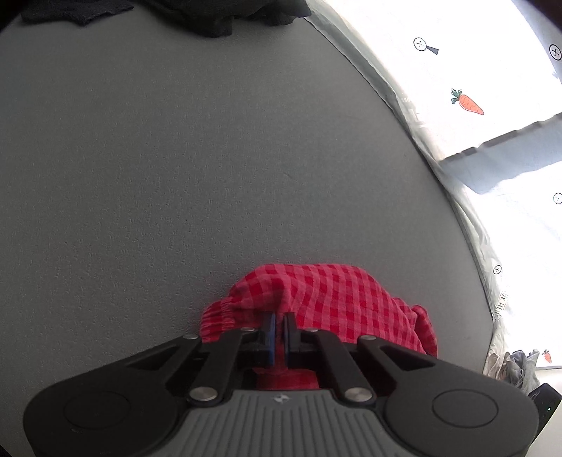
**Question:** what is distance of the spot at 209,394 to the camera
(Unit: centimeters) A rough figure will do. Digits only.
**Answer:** 6

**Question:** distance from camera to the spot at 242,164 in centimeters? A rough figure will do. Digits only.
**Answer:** 22

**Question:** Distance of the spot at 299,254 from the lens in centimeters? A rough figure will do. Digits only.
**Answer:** 24

